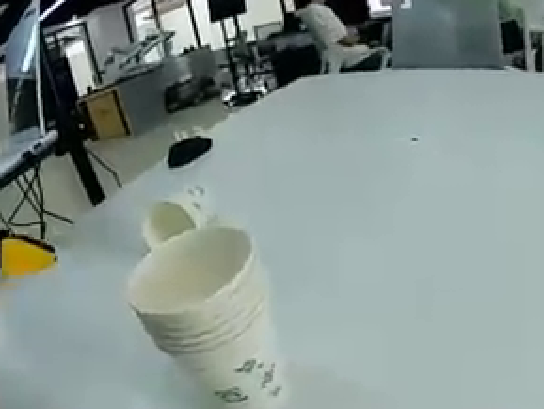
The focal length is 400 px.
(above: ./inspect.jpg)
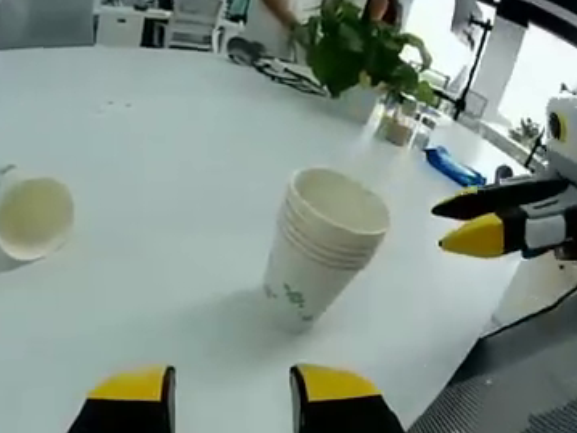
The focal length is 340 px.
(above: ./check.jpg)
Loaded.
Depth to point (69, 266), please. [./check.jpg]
Roughly 23.2 centimeters.

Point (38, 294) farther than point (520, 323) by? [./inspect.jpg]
Roughly 22.6 centimeters.

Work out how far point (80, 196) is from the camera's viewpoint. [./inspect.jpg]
Roughly 338.5 centimeters.

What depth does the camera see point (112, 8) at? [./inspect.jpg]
Roughly 575.7 centimeters.

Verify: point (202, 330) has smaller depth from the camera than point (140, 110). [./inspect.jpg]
Yes.

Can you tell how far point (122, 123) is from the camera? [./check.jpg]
Roughly 45.9 centimeters.

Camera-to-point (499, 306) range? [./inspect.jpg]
Roughly 25.6 centimeters.

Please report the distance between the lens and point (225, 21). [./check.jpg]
Roughly 293.9 centimeters.

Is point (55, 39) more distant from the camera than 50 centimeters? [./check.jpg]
Yes.

